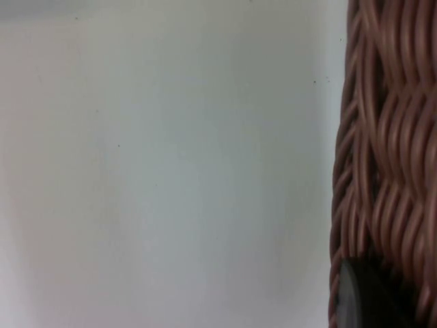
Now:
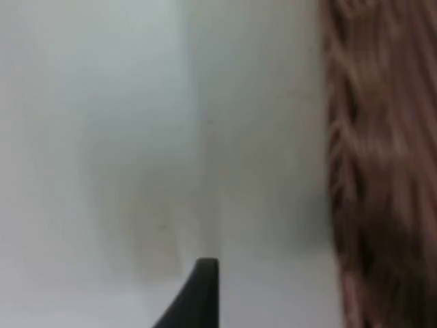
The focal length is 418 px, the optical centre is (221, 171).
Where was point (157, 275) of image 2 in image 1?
out of view
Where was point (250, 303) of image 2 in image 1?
out of view
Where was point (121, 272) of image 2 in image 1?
out of view
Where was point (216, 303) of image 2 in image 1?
on the gripper
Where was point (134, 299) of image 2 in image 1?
out of view
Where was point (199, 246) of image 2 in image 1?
out of view
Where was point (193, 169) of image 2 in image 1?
out of view
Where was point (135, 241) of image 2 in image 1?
out of view
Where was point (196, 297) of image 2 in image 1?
on the gripper
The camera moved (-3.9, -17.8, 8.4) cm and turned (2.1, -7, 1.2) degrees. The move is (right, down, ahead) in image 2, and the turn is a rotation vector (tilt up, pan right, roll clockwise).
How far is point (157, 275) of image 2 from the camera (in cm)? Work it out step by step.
Same point in image 1: out of view, so can't triangulate
Depth ≈ 13.3 cm
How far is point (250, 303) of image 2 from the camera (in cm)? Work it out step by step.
Same point in image 1: out of view, so can't triangulate
Depth ≈ 14.5 cm
